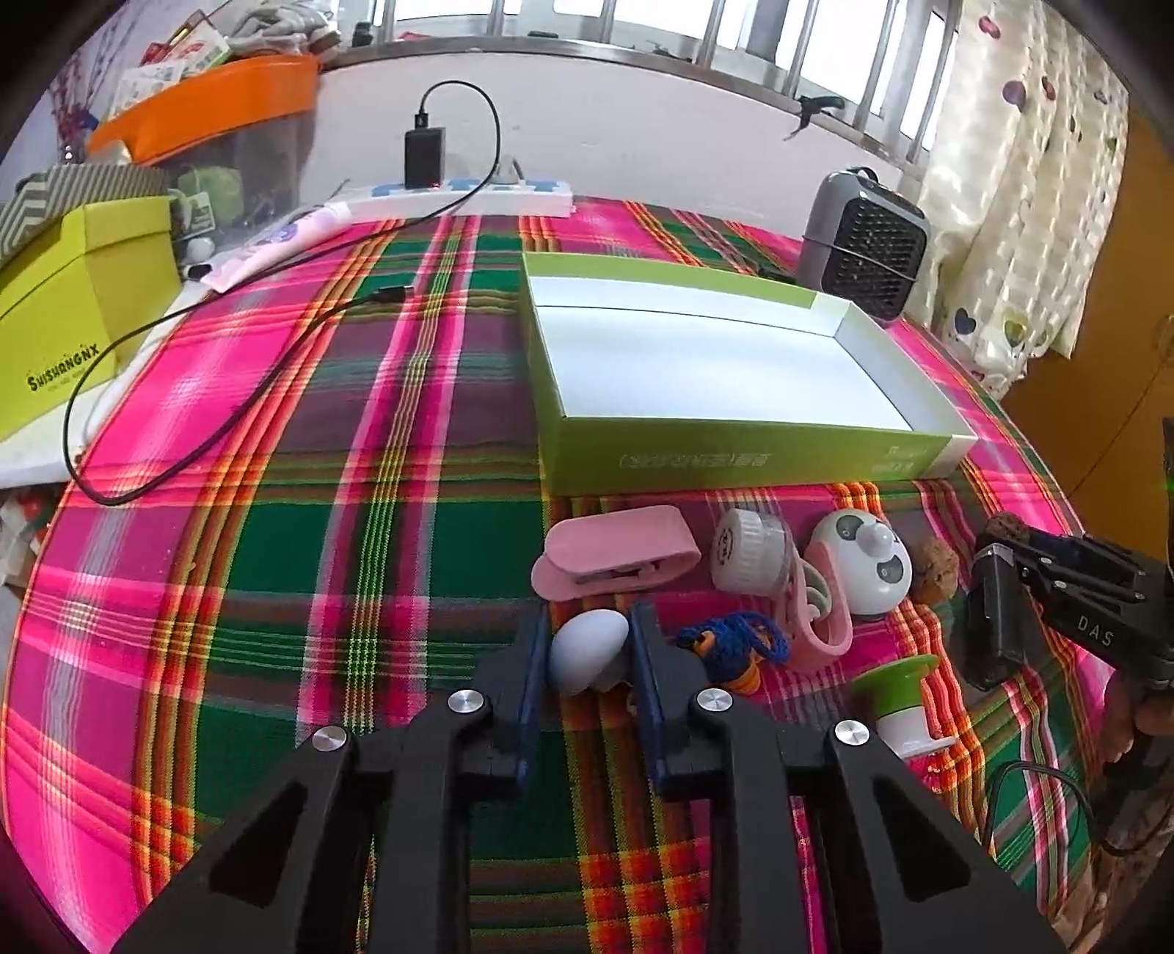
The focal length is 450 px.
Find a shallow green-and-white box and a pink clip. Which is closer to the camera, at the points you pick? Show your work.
Shallow green-and-white box: pixel (734, 448), depth ≈ 14.9 cm
Pink clip: pixel (616, 553), depth ≈ 12.1 cm
Comparison: 12.1 < 14.9
Answer: pink clip
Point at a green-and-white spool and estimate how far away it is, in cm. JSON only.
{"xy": [902, 696], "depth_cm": 9.9}
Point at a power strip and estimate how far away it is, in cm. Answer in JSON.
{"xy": [528, 199], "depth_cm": 36.3}
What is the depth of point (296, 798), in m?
0.05
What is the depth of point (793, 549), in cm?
13.6
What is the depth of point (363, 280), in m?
0.25
